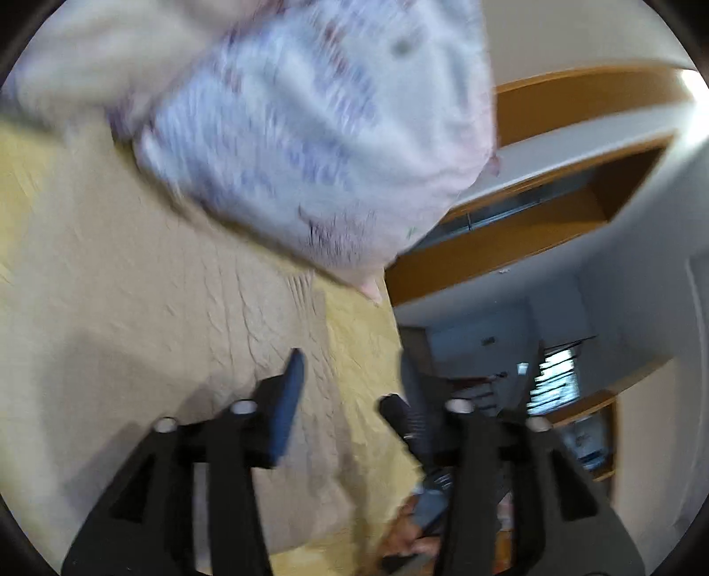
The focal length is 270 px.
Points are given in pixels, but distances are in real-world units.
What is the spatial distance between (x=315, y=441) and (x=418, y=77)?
1.223 feet

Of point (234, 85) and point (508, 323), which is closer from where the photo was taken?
point (234, 85)

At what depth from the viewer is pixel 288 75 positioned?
0.15 metres

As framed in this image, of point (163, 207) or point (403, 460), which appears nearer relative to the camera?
point (163, 207)

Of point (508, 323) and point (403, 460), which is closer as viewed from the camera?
point (403, 460)

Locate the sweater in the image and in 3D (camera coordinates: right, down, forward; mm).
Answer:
(146, 319), at (-135, 20, 140)

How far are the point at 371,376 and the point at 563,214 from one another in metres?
1.70

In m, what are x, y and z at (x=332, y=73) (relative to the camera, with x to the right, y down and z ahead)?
(-0.016, -0.168, 0.163)

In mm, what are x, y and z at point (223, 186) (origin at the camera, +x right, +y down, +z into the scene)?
(-100, -80, 184)

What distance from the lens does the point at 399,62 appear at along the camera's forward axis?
0.576ft

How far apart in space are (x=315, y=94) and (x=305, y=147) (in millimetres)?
45

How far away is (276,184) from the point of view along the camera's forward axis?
209mm

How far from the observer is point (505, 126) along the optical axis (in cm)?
39.9

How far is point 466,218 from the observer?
4.936 feet

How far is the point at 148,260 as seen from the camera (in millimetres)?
152

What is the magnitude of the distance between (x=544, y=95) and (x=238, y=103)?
1.692 ft

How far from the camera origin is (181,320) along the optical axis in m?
0.17

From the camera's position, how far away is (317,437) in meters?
0.25
